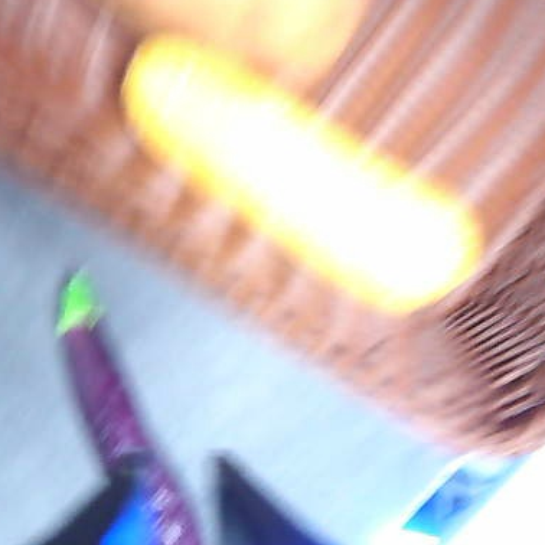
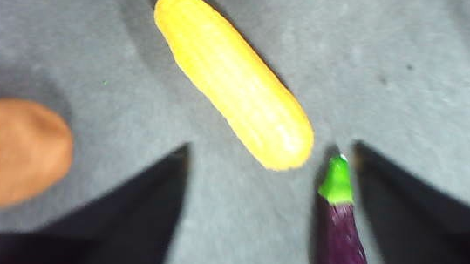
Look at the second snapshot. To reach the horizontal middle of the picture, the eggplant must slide left.
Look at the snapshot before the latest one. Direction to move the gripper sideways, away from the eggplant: right.
